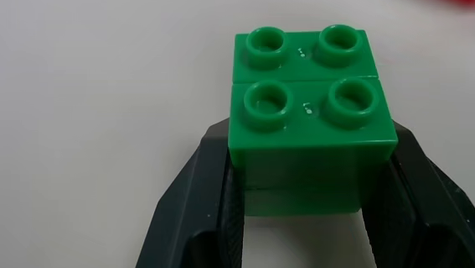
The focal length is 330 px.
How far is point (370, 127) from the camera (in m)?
0.068
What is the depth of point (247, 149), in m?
0.068
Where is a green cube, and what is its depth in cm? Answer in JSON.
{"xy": [312, 129], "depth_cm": 6.9}
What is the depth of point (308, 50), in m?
0.081
